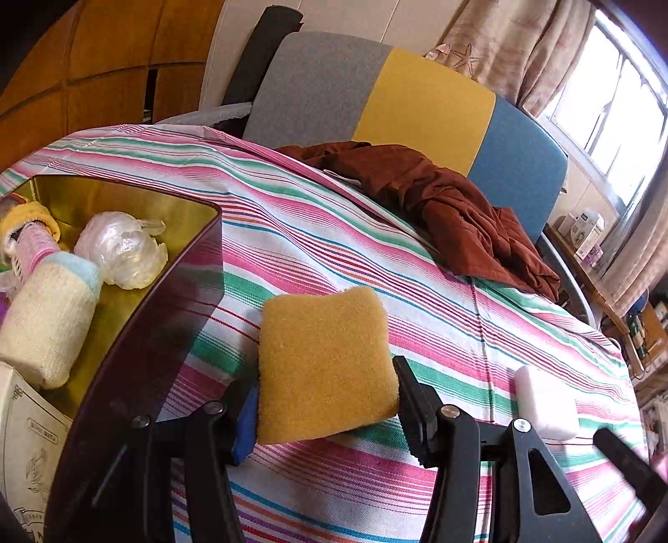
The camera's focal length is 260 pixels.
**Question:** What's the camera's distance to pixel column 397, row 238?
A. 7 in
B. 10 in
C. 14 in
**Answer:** B

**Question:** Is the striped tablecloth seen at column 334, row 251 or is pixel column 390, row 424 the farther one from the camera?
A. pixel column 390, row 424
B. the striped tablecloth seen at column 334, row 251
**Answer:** B

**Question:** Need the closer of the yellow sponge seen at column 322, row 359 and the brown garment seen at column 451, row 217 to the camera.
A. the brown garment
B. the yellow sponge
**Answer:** B

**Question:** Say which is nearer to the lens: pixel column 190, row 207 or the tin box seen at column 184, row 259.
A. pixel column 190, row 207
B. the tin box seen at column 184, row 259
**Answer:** B

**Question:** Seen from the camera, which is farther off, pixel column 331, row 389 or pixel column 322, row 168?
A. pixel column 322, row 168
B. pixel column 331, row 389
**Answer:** A

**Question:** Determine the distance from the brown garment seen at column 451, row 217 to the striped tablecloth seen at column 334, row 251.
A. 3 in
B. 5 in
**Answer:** B

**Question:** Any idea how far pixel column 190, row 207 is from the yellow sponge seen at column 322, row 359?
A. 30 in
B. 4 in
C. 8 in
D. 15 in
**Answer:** B

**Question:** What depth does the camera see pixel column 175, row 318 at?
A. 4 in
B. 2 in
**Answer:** A

